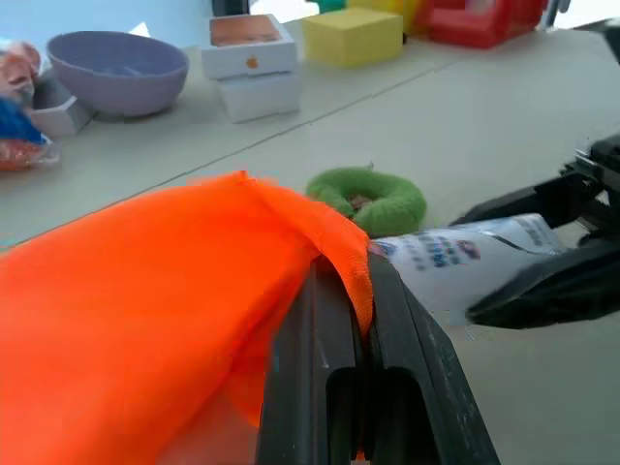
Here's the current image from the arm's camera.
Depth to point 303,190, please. ~27.6 centimeters.
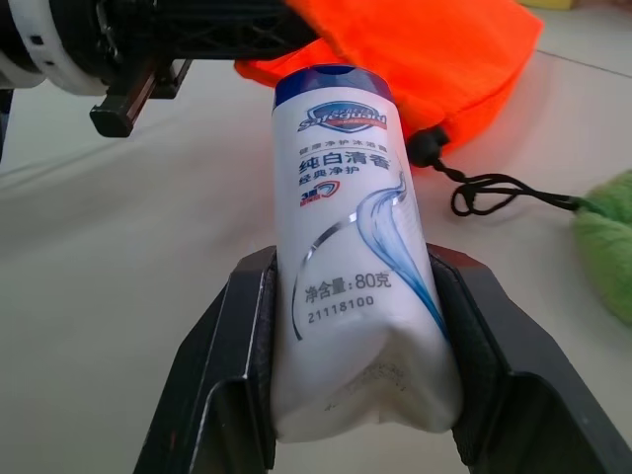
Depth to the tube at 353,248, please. ~7.0 centimeters.
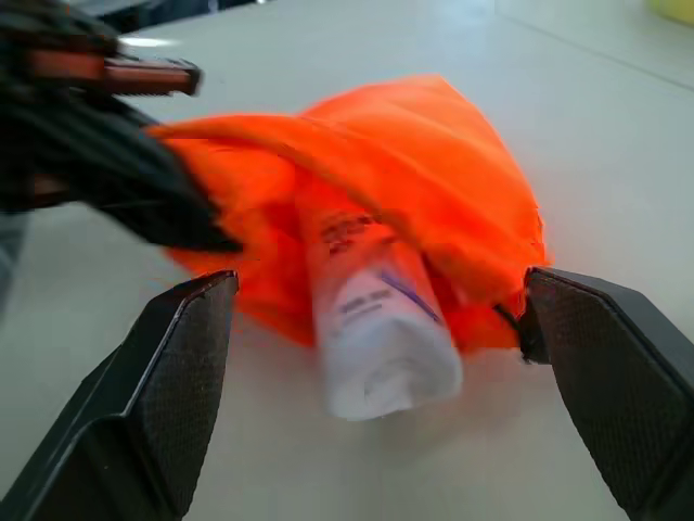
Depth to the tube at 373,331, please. ~10.9 centimeters.
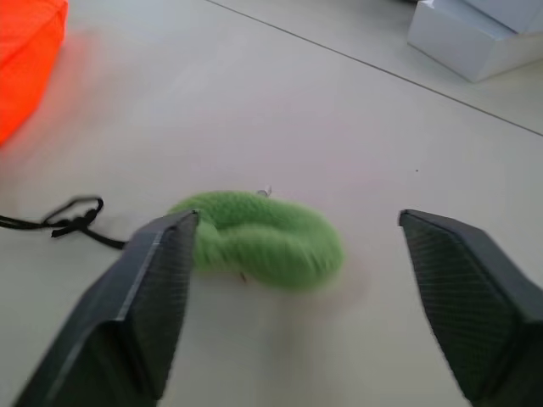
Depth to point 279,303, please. ~13.7 centimeters.
